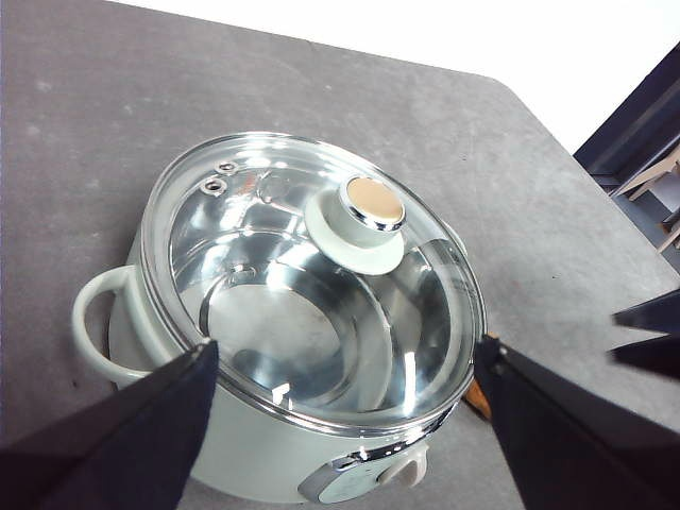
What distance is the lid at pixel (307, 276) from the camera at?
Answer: 17.4 inches
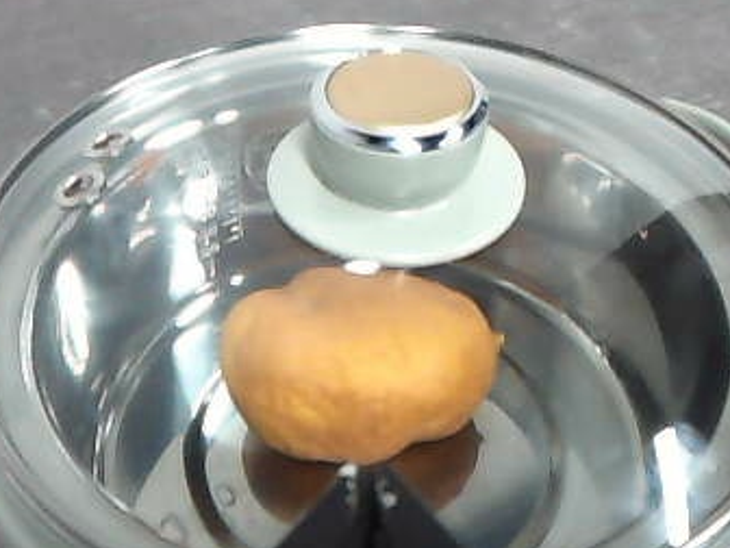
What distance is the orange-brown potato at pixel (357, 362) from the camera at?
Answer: 11.9 inches
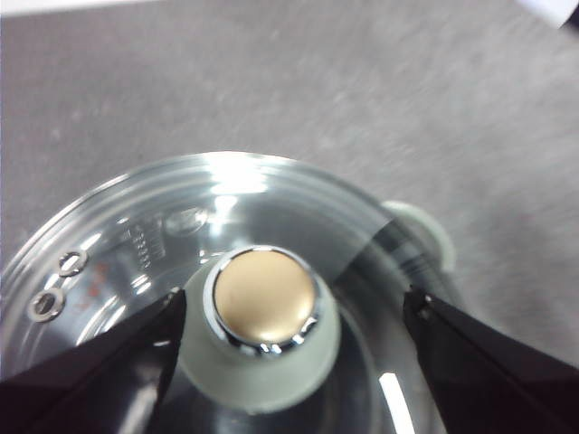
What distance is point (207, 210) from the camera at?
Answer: 10.2 inches
